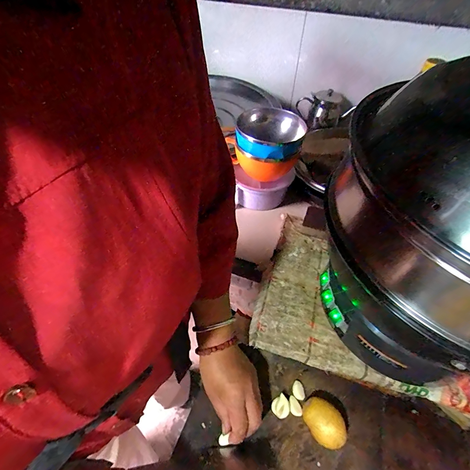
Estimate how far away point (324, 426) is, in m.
0.377
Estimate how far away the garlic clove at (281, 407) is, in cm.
42.2
